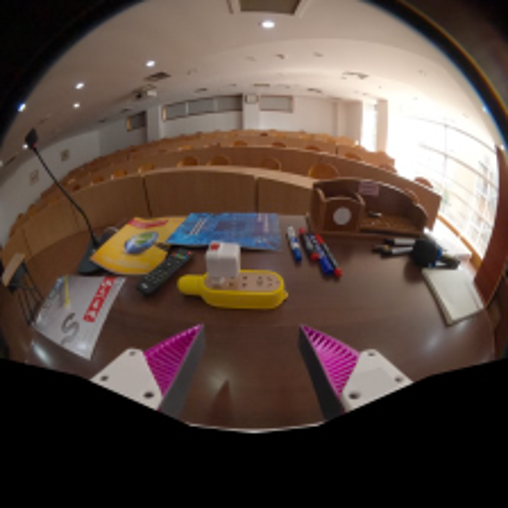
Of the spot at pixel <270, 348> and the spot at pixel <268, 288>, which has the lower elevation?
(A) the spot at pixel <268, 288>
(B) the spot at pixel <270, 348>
B
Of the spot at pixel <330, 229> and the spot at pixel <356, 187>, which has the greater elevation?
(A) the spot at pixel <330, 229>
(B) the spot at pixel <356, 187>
B
